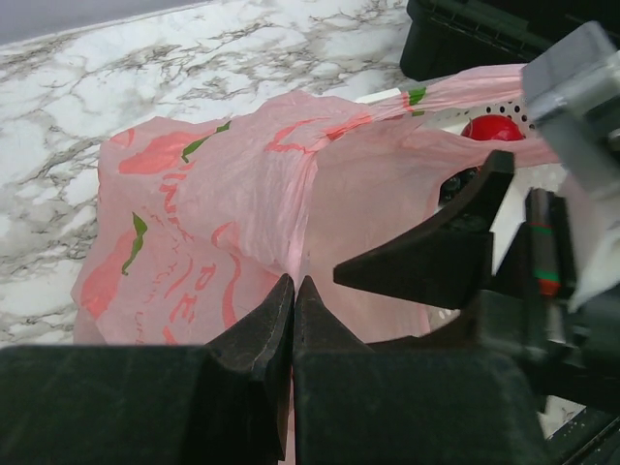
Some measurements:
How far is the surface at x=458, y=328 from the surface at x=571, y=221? 6.3 centimeters
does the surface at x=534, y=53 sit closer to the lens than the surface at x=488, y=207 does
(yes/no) no
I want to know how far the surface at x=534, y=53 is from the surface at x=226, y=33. 41.0 centimeters
